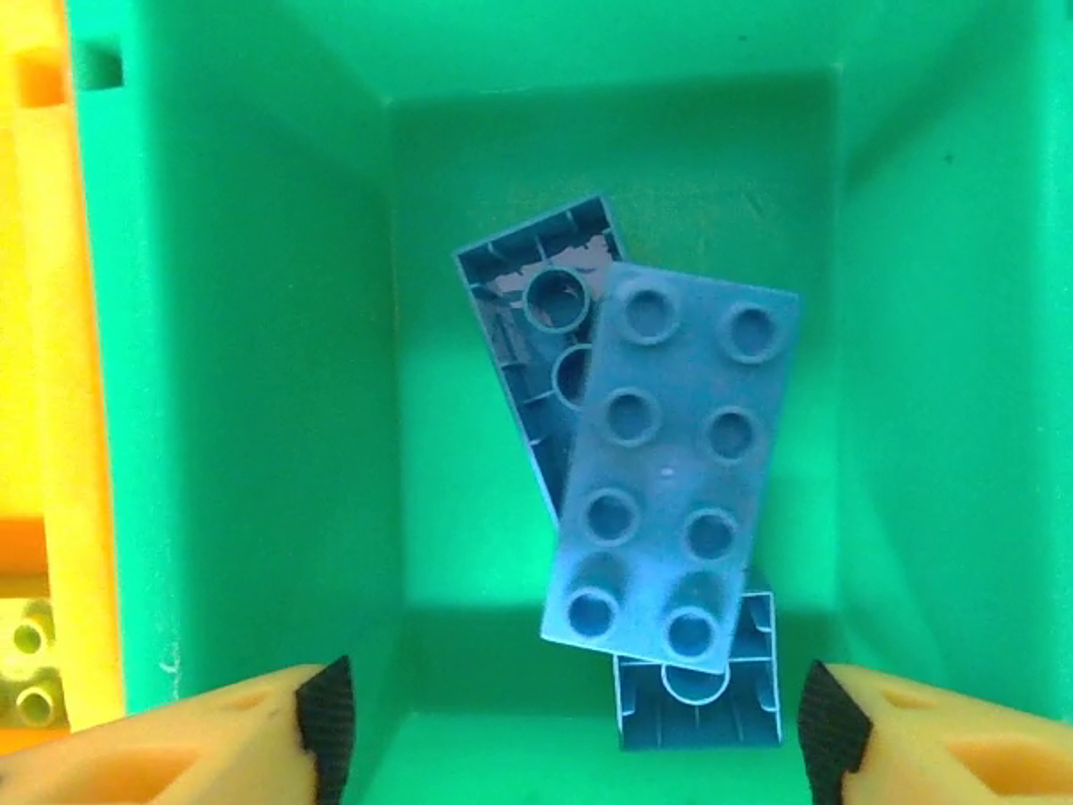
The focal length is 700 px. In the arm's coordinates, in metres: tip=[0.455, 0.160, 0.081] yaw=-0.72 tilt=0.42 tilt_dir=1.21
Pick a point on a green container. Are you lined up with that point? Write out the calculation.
Green container: at (913, 164)
Where the gripper would land: (597, 636)
Gap right in the image ≈ 0.049 m
Gap up in the image ≈ 0.075 m
Image right, in the arm's axes = (cos(yaw), sin(yaw)) = (cos(-0.72), sin(-0.72)) = (0.752, -0.659)
Image up, in the arm's axes = (-sin(yaw), cos(yaw)) = (0.659, 0.752)
Move = gap right × image right + gap up × image up = 0.049 × (0.752, -0.659) + 0.075 × (0.659, 0.752) = (0.086, 0.024) m
Target = tip + move = (0.455, 0.160) + (0.086, 0.024) = (0.541, 0.184) m
Length of the move = √(0.086² + 0.024²) = 0.089 m
Lined up (within 0.02 m)? 0.089 ≥ 0.02, so no
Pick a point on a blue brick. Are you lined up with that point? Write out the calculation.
Blue brick: at (671, 707)
Where the gripper would land: (597, 636)
Gap right in the image ≈ 0.012 m
Gap up in the image ≈ -0.023 m
Image right, in the arm's axes = (cos(yaw), sin(yaw)) = (cos(-0.72), sin(-0.72)) = (0.752, -0.659)
Image up, in the arm's axes = (-sin(yaw), cos(yaw)) = (0.659, 0.752)
Move = gap right × image right + gap up × image up = 0.012 × (0.752, -0.659) + (-0.023) × (0.659, 0.752) = (-0.006, -0.025) m
Target = tip + move = (0.455, 0.160) + (-0.006, -0.025) = (0.449, 0.135) m
Length of the move = √((-0.006)² + (-0.025)²) = 0.026 m
Lined up (within 0.02 m)? 0.026 ≥ 0.02, so no
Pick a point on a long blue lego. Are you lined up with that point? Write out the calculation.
Long blue lego: at (690, 360)
Where the gripper would land: (597, 636)
Gap right in the image ≈ 0.015 m
Gap up in the image ≈ 0.046 m
Image right, in the arm's axes = (cos(yaw), sin(yaw)) = (cos(-0.72), sin(-0.72)) = (0.752, -0.659)
Image up, in the arm's axes = (-sin(yaw), cos(yaw)) = (0.659, 0.752)
Move = gap right × image right + gap up × image up = 0.015 × (0.752, -0.659) + 0.046 × (0.659, 0.752) = (0.042, 0.025) m
Target = tip + move = (0.455, 0.160) + (0.042, 0.025) = (0.497, 0.185) m
Length of the move = √(0.042² + 0.025²) = 0.049 m
Lined up (within 0.02 m)? 0.049 ≥ 0.02, so no
